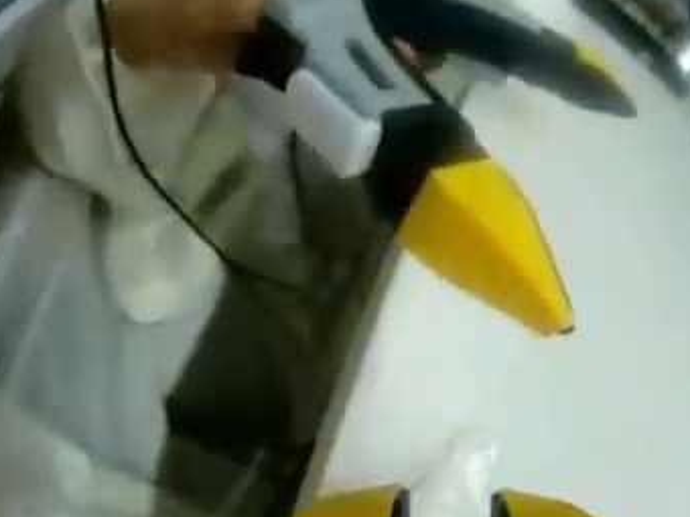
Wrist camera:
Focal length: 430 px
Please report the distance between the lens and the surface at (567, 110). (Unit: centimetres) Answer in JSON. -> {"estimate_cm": 24.3}
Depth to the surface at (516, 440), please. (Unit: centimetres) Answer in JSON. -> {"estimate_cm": 15.1}
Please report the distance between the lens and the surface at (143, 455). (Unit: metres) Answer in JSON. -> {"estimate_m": 0.263}
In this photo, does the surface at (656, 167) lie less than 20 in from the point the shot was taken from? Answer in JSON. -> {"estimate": true}
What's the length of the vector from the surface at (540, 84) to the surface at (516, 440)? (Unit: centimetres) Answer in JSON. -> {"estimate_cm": 17.1}
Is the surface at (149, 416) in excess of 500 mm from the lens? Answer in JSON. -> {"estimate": false}
